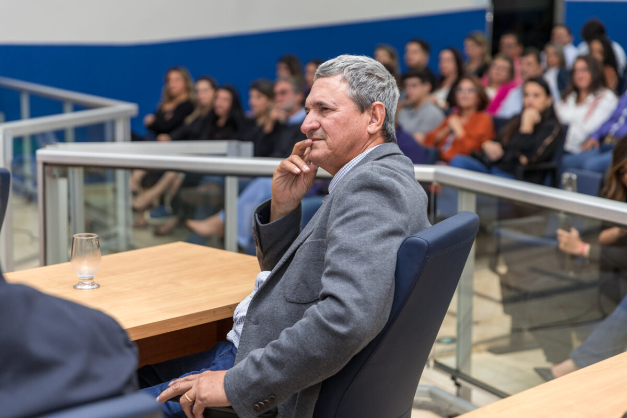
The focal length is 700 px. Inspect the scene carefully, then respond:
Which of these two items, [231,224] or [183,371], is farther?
[231,224]

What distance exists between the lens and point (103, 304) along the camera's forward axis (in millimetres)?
1615

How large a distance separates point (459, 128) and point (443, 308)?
12.8 ft

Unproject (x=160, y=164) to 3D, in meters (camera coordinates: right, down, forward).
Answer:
(-0.63, -0.18, 2.88)

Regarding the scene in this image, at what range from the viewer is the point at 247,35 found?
877 centimetres

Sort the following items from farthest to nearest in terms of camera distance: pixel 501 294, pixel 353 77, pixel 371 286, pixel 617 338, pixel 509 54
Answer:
pixel 509 54
pixel 501 294
pixel 617 338
pixel 353 77
pixel 371 286

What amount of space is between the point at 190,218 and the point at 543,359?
5.22 feet

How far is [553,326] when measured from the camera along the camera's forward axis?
247cm

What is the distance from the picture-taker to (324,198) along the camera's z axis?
1.63m

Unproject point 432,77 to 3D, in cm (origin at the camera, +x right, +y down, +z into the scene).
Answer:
(106, -118, 625)

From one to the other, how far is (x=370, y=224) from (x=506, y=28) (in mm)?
8127

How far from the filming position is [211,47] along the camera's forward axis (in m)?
8.65

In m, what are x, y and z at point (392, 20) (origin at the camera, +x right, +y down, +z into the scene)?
(1.02, -2.43, 8.99)

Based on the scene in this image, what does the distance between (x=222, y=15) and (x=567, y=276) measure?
23.1 feet

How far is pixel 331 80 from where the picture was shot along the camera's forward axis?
62.4 inches

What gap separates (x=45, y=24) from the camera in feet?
25.6

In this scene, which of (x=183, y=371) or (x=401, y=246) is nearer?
(x=401, y=246)

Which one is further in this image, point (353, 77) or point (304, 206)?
point (304, 206)

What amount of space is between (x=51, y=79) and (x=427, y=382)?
6.67m

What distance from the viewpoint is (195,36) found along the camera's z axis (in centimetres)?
854

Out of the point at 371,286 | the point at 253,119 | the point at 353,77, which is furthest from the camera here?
the point at 253,119

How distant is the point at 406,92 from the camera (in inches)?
226

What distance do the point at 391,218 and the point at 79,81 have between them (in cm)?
764
